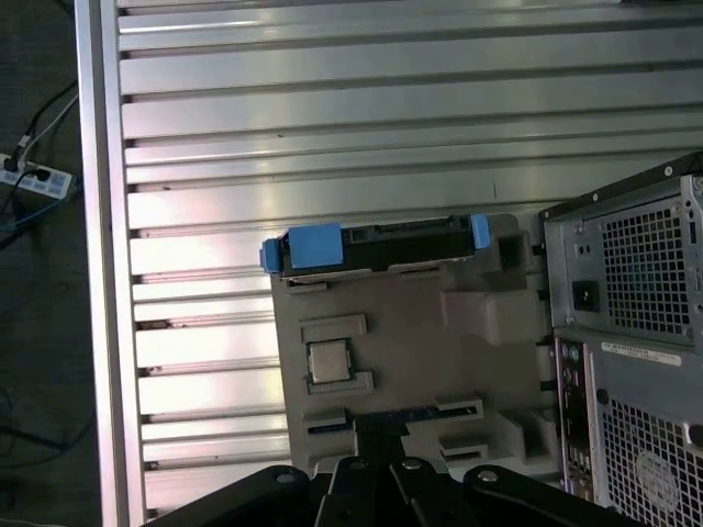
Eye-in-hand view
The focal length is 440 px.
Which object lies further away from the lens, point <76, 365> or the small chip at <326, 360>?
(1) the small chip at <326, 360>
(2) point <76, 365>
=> 2
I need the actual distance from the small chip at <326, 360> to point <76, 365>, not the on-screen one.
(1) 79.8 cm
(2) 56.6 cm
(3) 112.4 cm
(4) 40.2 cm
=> 3
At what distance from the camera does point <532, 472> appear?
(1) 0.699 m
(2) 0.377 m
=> 2
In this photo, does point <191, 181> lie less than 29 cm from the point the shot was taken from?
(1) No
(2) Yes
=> 1
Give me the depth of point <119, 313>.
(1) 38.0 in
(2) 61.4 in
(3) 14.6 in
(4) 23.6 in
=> 3
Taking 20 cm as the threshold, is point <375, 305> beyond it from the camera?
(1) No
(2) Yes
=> 2
